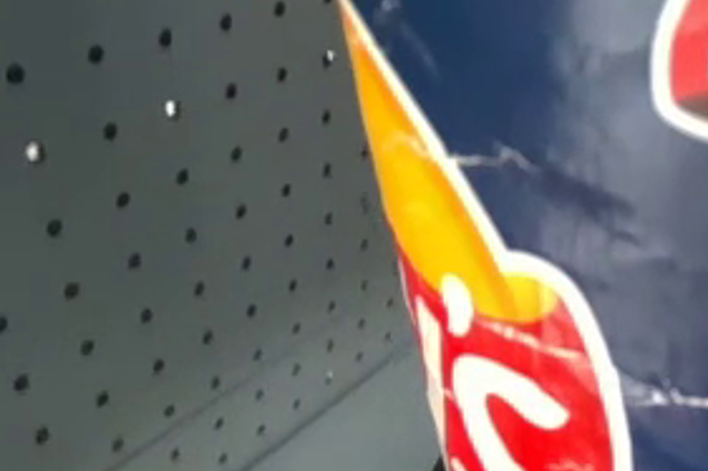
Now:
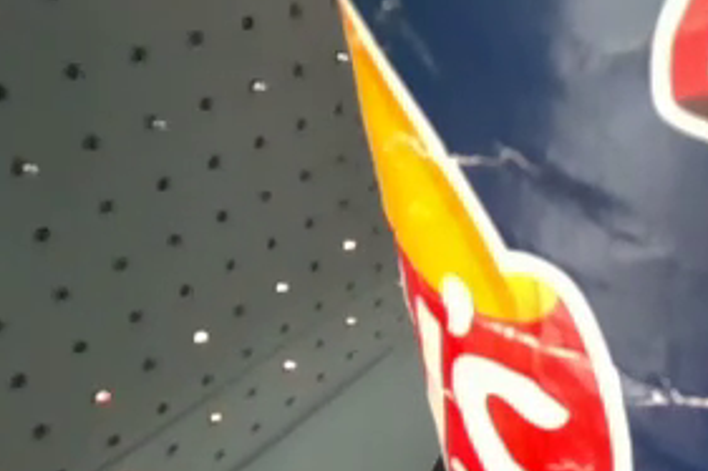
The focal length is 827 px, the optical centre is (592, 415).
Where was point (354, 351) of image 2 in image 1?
[362, 353]
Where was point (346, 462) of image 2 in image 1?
[352, 467]
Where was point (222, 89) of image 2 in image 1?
[247, 78]
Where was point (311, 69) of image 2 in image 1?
[338, 59]
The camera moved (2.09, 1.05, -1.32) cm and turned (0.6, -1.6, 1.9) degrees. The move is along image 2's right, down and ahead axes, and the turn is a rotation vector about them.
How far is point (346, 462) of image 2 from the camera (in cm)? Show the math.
Same point in image 1: (352, 467)
Lens distortion: small
With the camera's turn undone = (352, 467) rotated by (-0.6, 1.6, -1.9) degrees = (379, 483)
Shift in x = 379 − 346 = 33 px
Pixels from centre = 379 − 592 = -213 px
Depth = (focal length × move right − pixels from centre × move ahead) / shift = (827 × 2.09 − (-213) × (-1.32)) / 33 = (1728.43 − 281.16) / 33 = 1447.27 / 33 = 43.9 cm
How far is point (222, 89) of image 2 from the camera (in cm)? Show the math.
Same point in image 1: (247, 78)
Lens distortion: small
With the camera's turn undone = (247, 78) rotated by (-0.6, 1.6, -1.9) degrees = (265, 103)
Shift in x = 265 − 222 = 43 px
Pixels from centre = 265 − 592 = -327 px
Depth = (focal length × move right − pixels from centre × move ahead) / shift = (827 × 2.09 − (-327) × (-1.32)) / 43 = (1728.43 − 431.64) / 43 = 1296.79 / 43 = 30.2 cm
